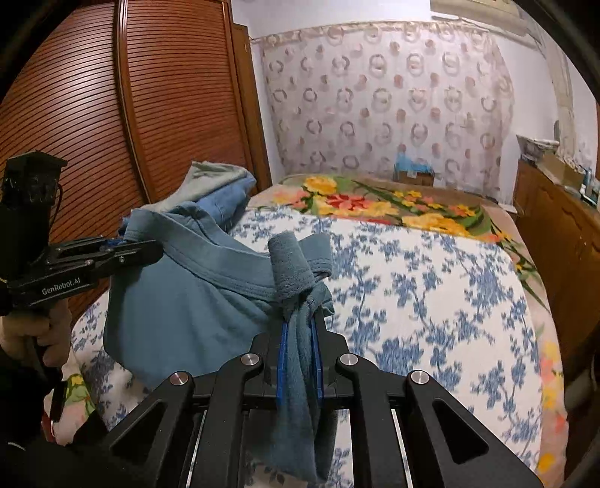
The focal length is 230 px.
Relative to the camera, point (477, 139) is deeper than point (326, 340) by 117.9 centimeters.
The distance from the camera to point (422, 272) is 28.2 centimeters.
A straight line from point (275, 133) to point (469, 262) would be 230.8 centimeters long.
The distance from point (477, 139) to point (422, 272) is 189.2 centimeters.
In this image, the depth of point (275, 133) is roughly 213.9 centimeters.
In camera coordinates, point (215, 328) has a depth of 16.7 centimeters.
